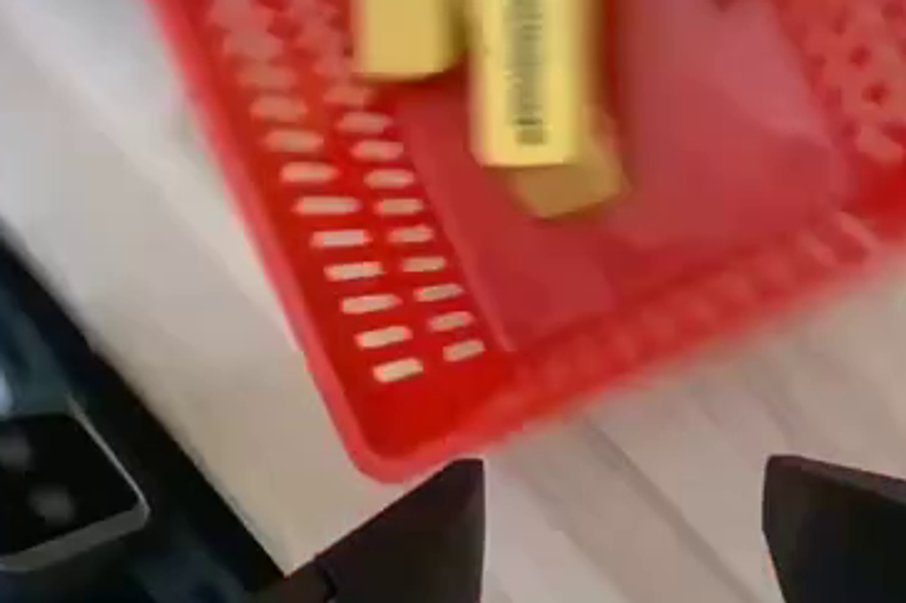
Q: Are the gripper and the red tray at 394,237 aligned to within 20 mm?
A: Nope
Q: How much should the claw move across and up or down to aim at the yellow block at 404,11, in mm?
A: 44 mm to the left; 64 mm up
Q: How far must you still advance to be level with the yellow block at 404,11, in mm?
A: 96 mm
